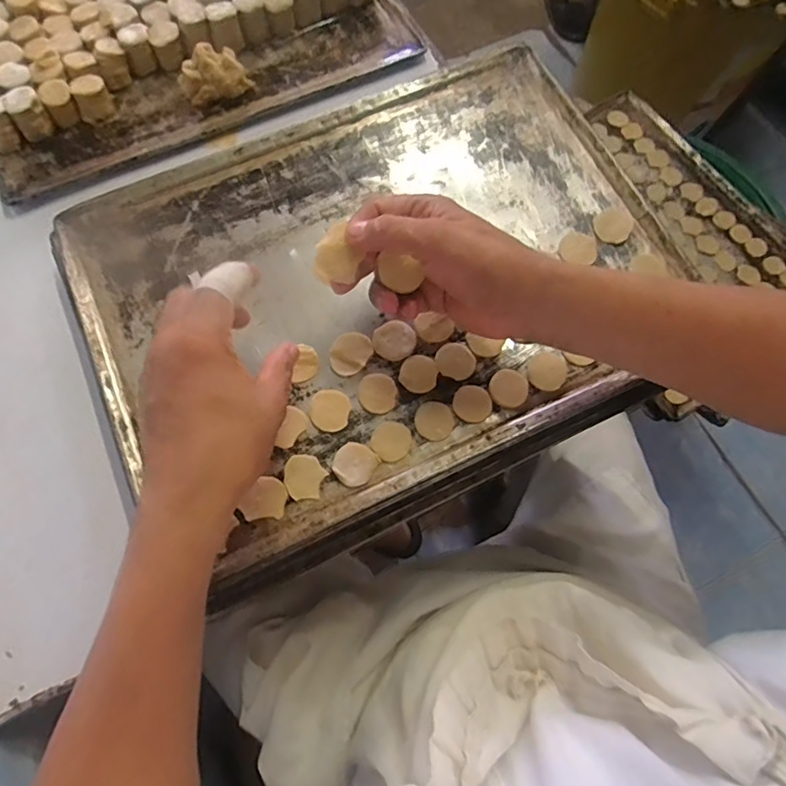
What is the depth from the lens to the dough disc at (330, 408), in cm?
38.5
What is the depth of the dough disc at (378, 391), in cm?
39.0
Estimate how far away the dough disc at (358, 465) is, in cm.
36.9
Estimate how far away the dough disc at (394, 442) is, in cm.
37.7
